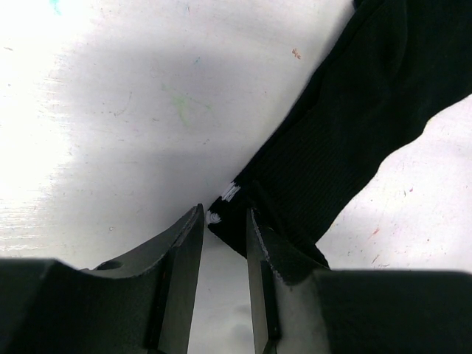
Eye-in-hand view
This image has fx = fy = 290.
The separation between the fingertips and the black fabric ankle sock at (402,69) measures 5.1 inches.
